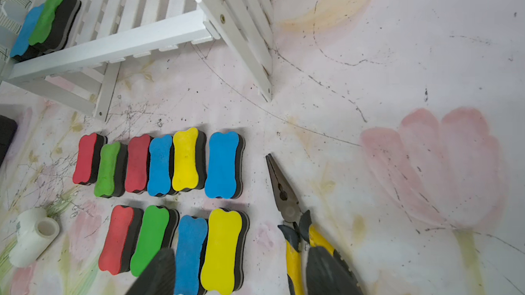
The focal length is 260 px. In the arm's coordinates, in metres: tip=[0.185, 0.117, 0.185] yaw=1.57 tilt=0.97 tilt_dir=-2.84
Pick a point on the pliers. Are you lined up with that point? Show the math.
Pliers: at (299, 228)
Spot straight below the gripper: (313, 252)
Error right in the picture ≈ -0.009 m
Error up in the picture ≈ 0.018 m
Picture right, in the arm's axes = (cos(yaw), sin(yaw)) = (cos(1.57), sin(1.57)) = (0.001, 1.000)
Picture up, in the arm's axes = (-sin(yaw), cos(yaw)) = (-1.000, 0.001)
Move = error right × picture right + error up × picture up = -0.009 × (0.001, 1.000) + 0.018 × (-1.000, 0.001) = (-0.018, -0.009) m
New position = tip + move = (0.185, 0.117) + (-0.018, -0.009) = (0.167, 0.108) m
Length of the move = √((-0.018)² + (-0.009)²) = 0.02012 m
Lined up (within 0.02 m)? 0.02012 ≥ 0.02, so no
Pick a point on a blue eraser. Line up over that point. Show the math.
Blue eraser: at (194, 227)
Spot straight below the gripper: (313, 252)
Error right in the picture ≈ -0.122 m
Error up in the picture ≈ 0.021 m
Picture right, in the arm's axes = (cos(yaw), sin(yaw)) = (cos(1.57), sin(1.57)) = (0.001, 1.000)
Picture up, in the arm's axes = (-sin(yaw), cos(yaw)) = (-1.000, 0.001)
Move = error right × picture right + error up × picture up = -0.122 × (0.001, 1.000) + 0.021 × (-1.000, 0.001) = (-0.021, -0.122) m
New position = tip + move = (0.185, 0.117) + (-0.021, -0.122) = (0.164, -0.005) m
Length of the move = √((-0.021)² + (-0.122)²) = 0.124 m
Lined up already (within 0.02 m)? 0.124 ≥ 0.02, so no
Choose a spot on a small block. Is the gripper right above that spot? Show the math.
Small block: at (91, 142)
Spot straight below the gripper: (313, 252)
Error right in the picture ≈ -0.312 m
Error up in the picture ≈ 0.136 m
Picture right, in the arm's axes = (cos(yaw), sin(yaw)) = (cos(1.57), sin(1.57)) = (0.001, 1.000)
Picture up, in the arm's axes = (-sin(yaw), cos(yaw)) = (-1.000, 0.001)
Move = error right × picture right + error up × picture up = -0.312 × (0.001, 1.000) + 0.136 × (-1.000, 0.001) = (-0.136, -0.312) m
New position = tip + move = (0.185, 0.117) + (-0.136, -0.312) = (0.049, -0.195) m
Length of the move = √((-0.136)² + (-0.312)²) = 0.340 m
Lined up (within 0.02 m)? 0.340 ≥ 0.02, so no
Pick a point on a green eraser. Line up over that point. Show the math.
Green eraser: at (43, 27)
Spot straight below the gripper: (313, 252)
Error right in the picture ≈ -0.249 m
Error up in the picture ≈ 0.210 m
Picture right, in the arm's axes = (cos(yaw), sin(yaw)) = (cos(1.57), sin(1.57)) = (0.001, 1.000)
Picture up, in the arm's axes = (-sin(yaw), cos(yaw)) = (-1.000, 0.001)
Move = error right × picture right + error up × picture up = -0.249 × (0.001, 1.000) + 0.210 × (-1.000, 0.001) = (-0.210, -0.249) m
New position = tip + move = (0.185, 0.117) + (-0.210, -0.249) = (-0.025, -0.132) m
Length of the move = √((-0.210)² + (-0.249)²) = 0.326 m
Lined up already (within 0.02 m)? 0.326 ≥ 0.02, so no
